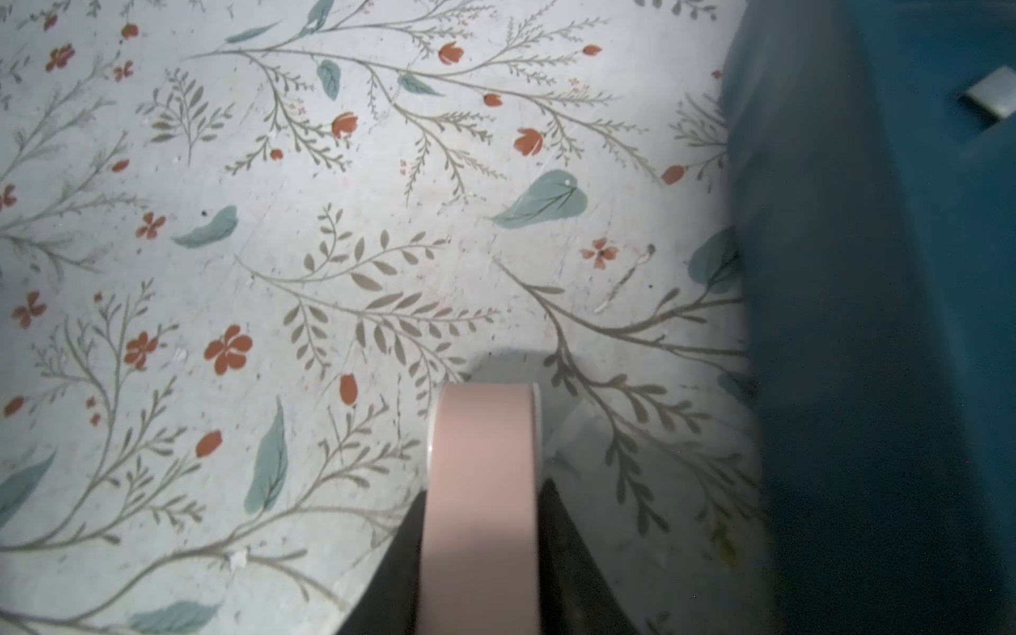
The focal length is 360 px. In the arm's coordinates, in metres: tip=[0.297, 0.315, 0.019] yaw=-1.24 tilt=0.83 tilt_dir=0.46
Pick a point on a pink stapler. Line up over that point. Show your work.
Pink stapler: at (480, 467)
Where the gripper would land: (484, 512)
Error right in the image ≈ 0.003 m
Error up in the image ≈ 0.012 m
Image right, in the arm's axes = (cos(yaw), sin(yaw)) = (cos(-1.24), sin(-1.24)) = (0.325, -0.946)
Image up, in the arm's axes = (-sin(yaw), cos(yaw)) = (0.946, 0.325)
Move = error right * image right + error up * image up = 0.003 * (0.325, -0.946) + 0.012 * (0.946, 0.325) = (0.012, 0.001) m
Target = tip + move = (0.297, 0.315) + (0.012, 0.001) = (0.309, 0.316) m
Length of the move = sqrt(0.012^2 + 0.001^2) = 0.012 m
Lined up before the move (within 0.02 m)? 0.012 < 0.02, so yes
